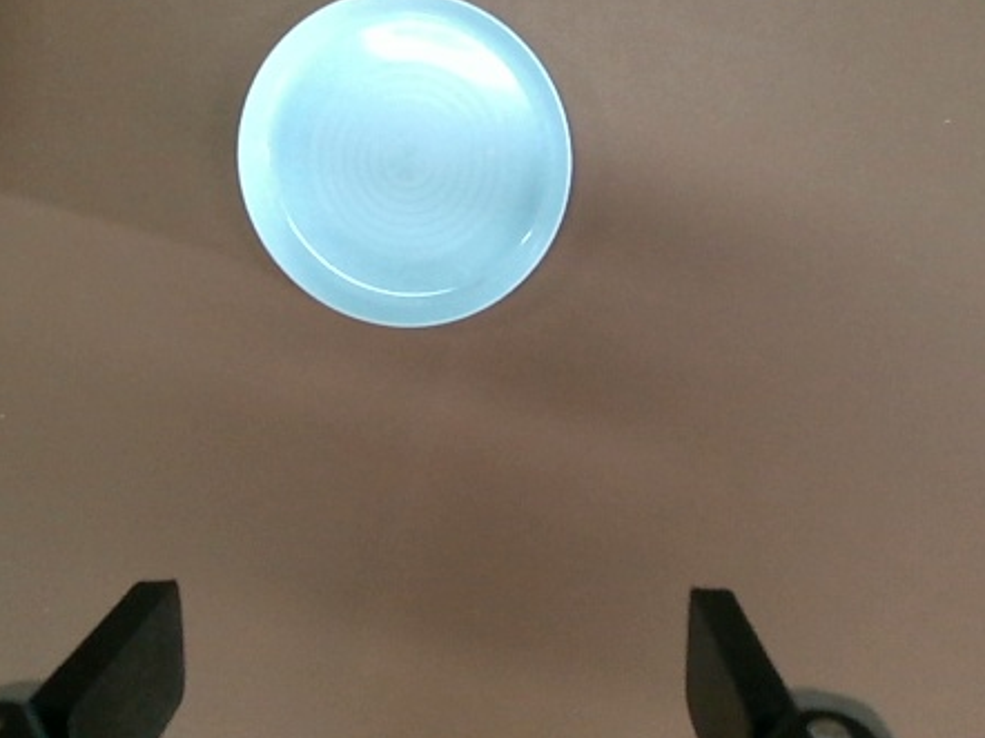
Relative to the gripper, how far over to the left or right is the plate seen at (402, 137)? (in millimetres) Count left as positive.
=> +41
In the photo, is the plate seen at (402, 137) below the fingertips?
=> no
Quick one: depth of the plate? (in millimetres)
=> 488
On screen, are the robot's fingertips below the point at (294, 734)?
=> no
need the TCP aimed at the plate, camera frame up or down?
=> up
